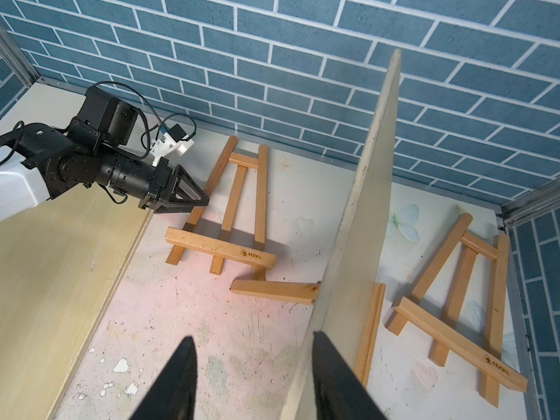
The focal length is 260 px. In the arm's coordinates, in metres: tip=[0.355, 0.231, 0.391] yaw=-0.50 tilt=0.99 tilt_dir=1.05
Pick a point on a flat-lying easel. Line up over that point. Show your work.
Flat-lying easel: pixel (221, 251)
Going straight down, the gripper lands at: (240, 354)
Gap right in the picture: about -0.036 m
Gap up in the picture: about 0.143 m
Picture right, in the arm's axes = (cos(yaw), sin(yaw)) = (cos(-0.50), sin(-0.50)) = (0.878, -0.479)
Picture up, in the arm's axes = (-sin(yaw), cos(yaw)) = (0.479, 0.878)
Move = gap right * picture right + gap up * picture up = -0.036 * (0.878, -0.479) + 0.143 * (0.479, 0.878) = (0.037, 0.143) m
New position = tip + move = (0.355, 0.231) + (0.037, 0.143) = (0.392, 0.374) m
Distance to move = sqrt(0.037^2 + 0.143^2) = 0.148 m
Lined up already (within 0.02 m)? 0.148 >= 0.02, so no
